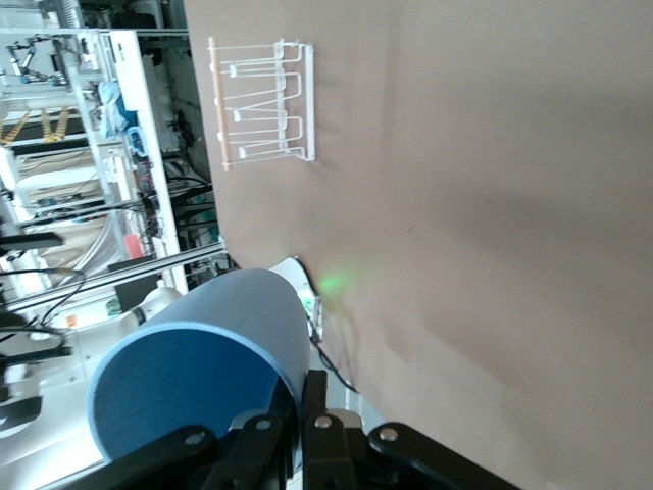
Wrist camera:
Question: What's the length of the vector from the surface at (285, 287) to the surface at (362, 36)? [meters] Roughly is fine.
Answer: 0.58 meters.

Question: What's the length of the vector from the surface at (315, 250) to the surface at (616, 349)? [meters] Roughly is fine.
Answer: 0.67 meters.

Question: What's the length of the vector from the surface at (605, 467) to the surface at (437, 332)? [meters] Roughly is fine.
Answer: 0.29 meters.

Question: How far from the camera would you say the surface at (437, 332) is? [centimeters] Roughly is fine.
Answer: 69 centimeters.

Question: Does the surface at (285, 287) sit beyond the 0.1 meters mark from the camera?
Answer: Yes.

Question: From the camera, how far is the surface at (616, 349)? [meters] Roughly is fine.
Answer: 0.44 meters.

